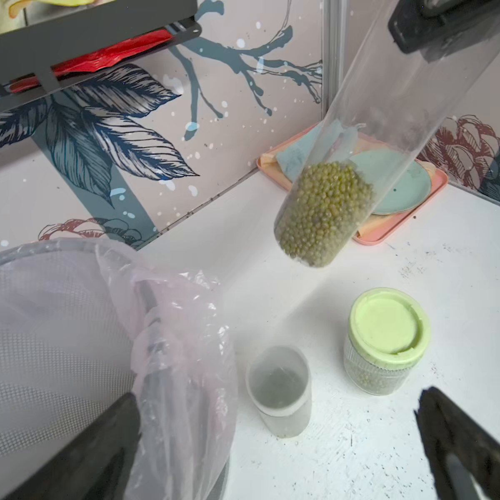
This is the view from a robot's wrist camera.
The gap between the jaw tips and the pale green lid is about 23.7 cm.
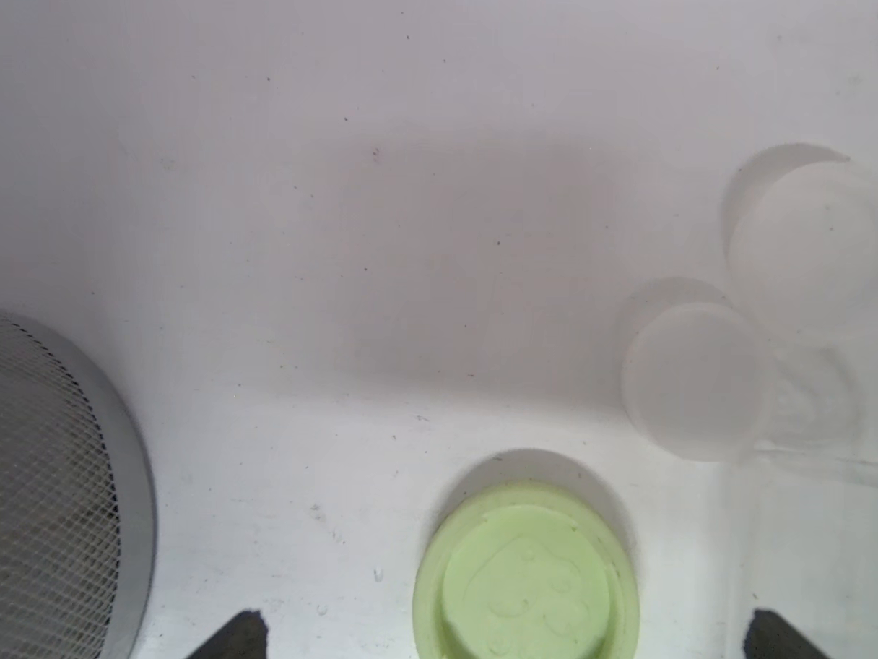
The gap between the jaw tips and the pale green round lid is about 8.9 cm.
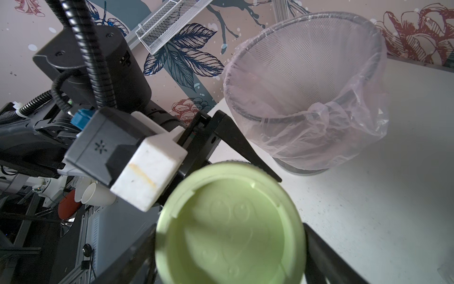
The gap between the jaw tips and the pale green plastic lid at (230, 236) is about 0.3 cm.
